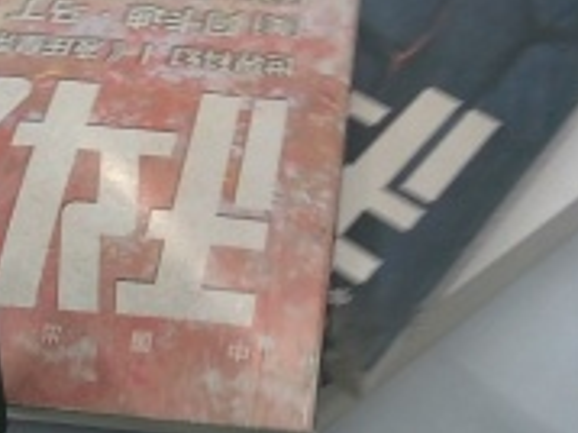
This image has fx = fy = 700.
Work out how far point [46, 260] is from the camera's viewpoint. Point [46, 260] sits about 94 millimetres away.
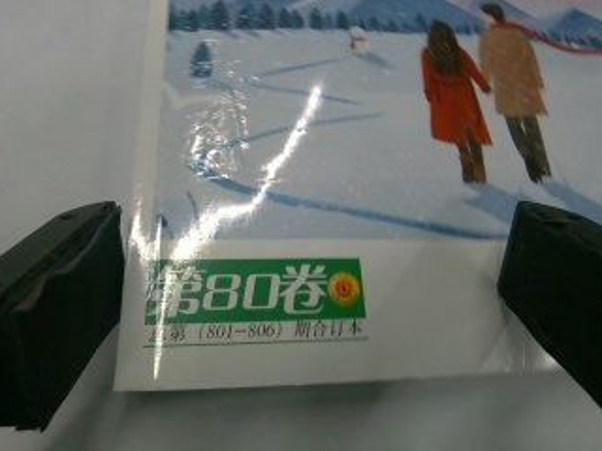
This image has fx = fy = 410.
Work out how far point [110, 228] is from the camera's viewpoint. Point [110, 228] sits about 78 millimetres away.
